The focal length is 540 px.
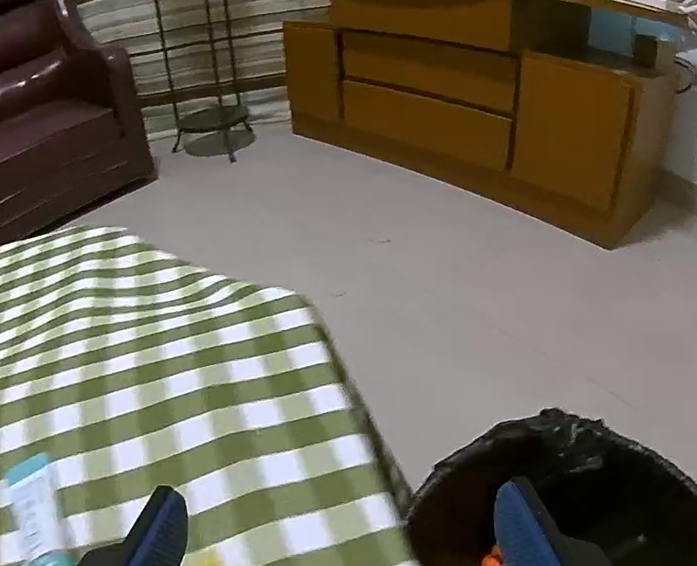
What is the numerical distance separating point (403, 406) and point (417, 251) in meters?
0.508

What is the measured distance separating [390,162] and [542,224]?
56.7 centimetres

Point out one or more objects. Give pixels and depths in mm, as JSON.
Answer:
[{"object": "plant stand", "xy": [193, 34], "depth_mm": 1839}, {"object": "wooden cabinet", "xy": [490, 95], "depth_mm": 1352}, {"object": "black-lined trash bin", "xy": [673, 479], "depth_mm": 274}, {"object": "pale blue tube", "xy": [36, 528], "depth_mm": 148}, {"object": "green checked cloth", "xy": [71, 366], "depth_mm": 226}]

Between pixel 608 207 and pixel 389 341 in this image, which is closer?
pixel 389 341

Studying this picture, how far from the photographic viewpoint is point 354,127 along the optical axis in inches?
70.51

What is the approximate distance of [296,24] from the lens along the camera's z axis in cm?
173.2

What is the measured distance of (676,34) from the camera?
1260 millimetres

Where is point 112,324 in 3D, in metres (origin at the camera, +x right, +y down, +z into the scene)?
(-0.124, 0.019, 0.264)

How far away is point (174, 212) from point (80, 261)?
1316 millimetres

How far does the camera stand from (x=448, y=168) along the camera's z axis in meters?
1.591

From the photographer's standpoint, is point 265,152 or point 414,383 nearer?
point 414,383

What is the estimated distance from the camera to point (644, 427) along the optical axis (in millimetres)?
860

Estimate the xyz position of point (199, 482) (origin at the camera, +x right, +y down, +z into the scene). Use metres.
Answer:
(-0.052, 0.068, 0.172)

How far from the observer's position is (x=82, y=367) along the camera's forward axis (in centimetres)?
22.5

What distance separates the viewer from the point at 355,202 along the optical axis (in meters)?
1.563

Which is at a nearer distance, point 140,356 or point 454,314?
point 140,356

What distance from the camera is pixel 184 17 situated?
1793mm

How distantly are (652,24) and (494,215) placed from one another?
811 millimetres
